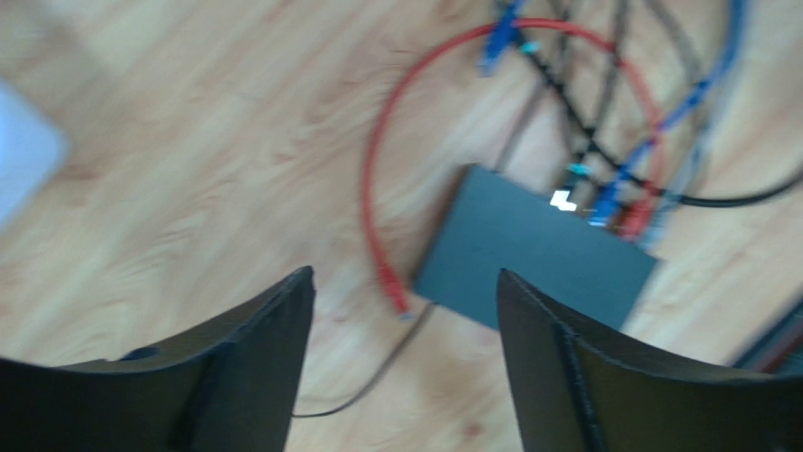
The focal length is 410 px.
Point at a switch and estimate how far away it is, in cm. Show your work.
Position in the image: (532, 250)
Edges: (442, 226), (625, 320)
Size in the image = √((625 - 442)² + (320 - 226)²) = 206 px
Physical size ≈ 15.4 cm
Distance = focal length · physical size / size in the image = 410 · 15.4 / 206 = 30.7 cm
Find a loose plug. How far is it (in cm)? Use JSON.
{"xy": [396, 297], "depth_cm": 30.3}
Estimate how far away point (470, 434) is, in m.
0.327
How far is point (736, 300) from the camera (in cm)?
33.0
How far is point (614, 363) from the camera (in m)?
0.070
